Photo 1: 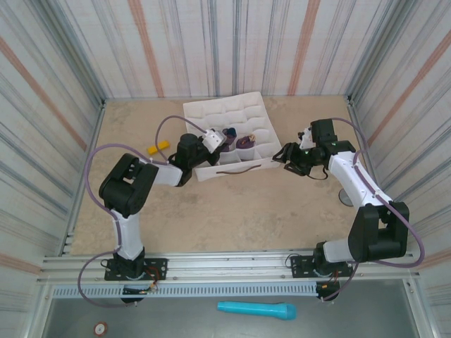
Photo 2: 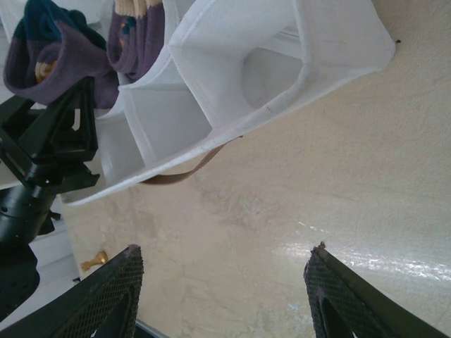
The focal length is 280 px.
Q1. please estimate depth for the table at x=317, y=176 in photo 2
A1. The table at x=317, y=176 in photo 2 sits about 220 mm away.

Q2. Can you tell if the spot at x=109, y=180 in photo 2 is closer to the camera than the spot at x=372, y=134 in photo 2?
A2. Nope

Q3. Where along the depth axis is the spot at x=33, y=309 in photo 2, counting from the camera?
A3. It's 706 mm away.

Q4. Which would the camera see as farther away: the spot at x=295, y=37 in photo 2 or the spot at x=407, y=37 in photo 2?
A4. The spot at x=295, y=37 in photo 2 is farther.

